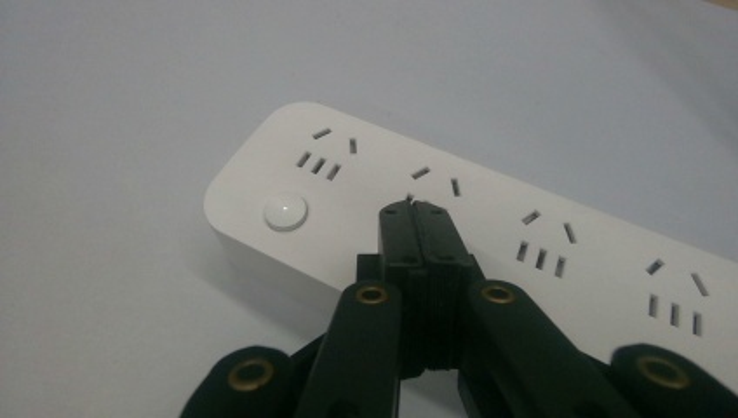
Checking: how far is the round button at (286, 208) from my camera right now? It's about 13.1 cm away.
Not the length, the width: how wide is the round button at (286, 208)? 1.4 cm or so.
